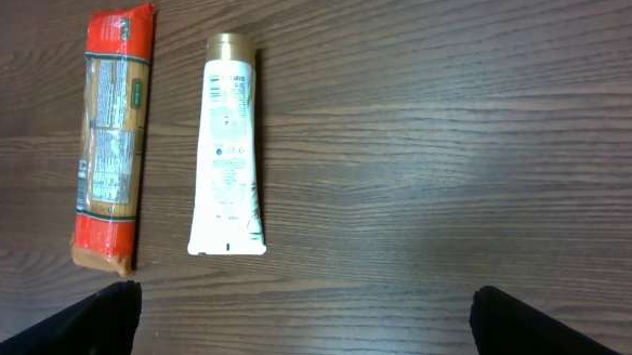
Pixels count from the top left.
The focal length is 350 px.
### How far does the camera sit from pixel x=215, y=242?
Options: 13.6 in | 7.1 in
13.6 in

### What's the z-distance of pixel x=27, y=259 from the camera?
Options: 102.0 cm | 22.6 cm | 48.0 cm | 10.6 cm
48.0 cm

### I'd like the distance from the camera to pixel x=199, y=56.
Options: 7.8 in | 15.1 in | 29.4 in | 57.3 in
15.1 in

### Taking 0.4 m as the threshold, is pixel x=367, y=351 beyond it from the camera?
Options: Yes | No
No

